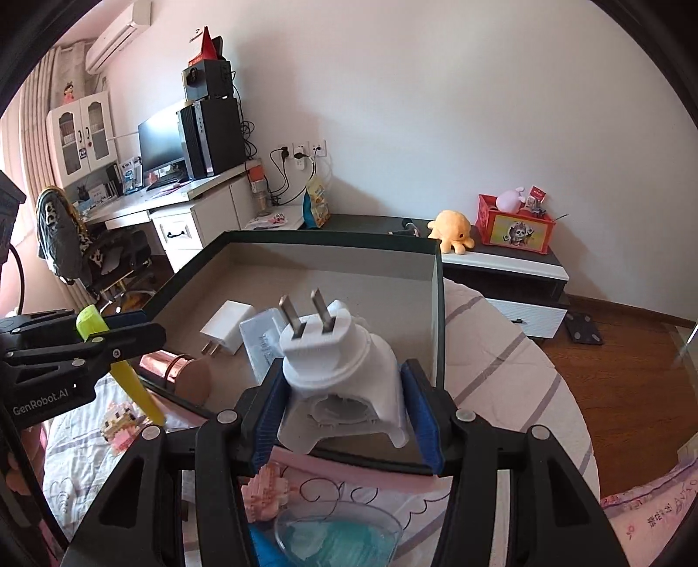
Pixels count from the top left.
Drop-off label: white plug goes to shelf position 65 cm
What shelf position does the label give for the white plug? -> 65 cm
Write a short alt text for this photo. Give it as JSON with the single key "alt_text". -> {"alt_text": "A black gripper with blue pads holds a white two-pin plug above an open box in a room with a desk and computer."}
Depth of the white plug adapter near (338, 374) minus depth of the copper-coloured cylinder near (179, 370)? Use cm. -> -8.0 cm
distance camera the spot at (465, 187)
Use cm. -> 107.4 cm
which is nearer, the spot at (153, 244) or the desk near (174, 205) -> The desk near (174, 205)
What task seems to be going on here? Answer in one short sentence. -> A gripper is holding a white plug over an open box, either picking it up or putting it in.
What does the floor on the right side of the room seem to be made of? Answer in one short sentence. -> It seems to be made of brown wood or wood-look boards.
